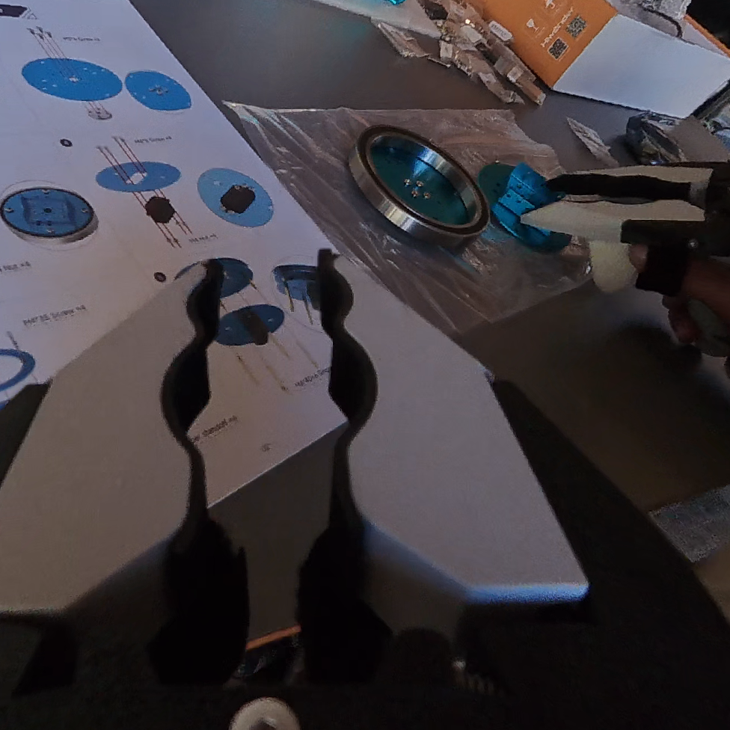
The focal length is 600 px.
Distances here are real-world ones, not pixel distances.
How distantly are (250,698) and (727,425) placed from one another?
1.392ft

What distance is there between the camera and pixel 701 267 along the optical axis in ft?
1.301

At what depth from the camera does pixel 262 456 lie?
0.216 meters

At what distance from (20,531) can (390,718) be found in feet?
0.149

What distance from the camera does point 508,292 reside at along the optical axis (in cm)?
36.8

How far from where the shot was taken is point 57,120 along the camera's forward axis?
247mm

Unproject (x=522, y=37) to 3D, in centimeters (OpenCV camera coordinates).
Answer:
(16.1, -35.1, 64.1)

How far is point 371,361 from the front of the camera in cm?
10.1

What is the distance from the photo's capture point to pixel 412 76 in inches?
18.97

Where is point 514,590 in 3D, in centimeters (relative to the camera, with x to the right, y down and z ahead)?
(1.5, 2.4, 7.0)

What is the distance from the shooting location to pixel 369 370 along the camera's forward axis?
10.0 cm

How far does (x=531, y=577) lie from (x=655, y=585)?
0.013 meters

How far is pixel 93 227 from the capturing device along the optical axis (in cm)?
22.8

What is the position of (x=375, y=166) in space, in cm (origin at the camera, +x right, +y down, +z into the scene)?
(0.3, -11.5, 33.9)

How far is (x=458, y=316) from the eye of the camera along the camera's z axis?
0.327 meters

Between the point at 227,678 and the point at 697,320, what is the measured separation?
1.220 ft
